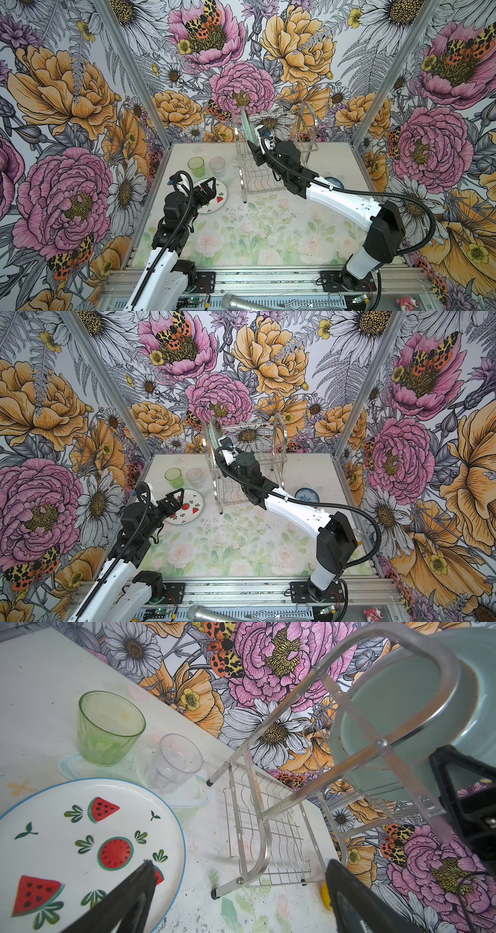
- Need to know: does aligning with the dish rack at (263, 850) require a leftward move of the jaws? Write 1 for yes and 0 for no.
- 0
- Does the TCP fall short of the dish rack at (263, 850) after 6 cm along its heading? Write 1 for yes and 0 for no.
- 1
